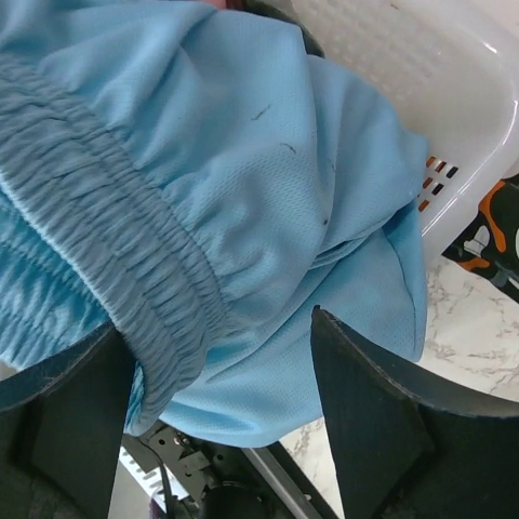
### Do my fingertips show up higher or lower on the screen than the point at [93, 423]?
higher

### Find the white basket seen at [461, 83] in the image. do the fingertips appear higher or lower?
lower

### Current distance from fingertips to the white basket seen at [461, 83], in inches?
6.4

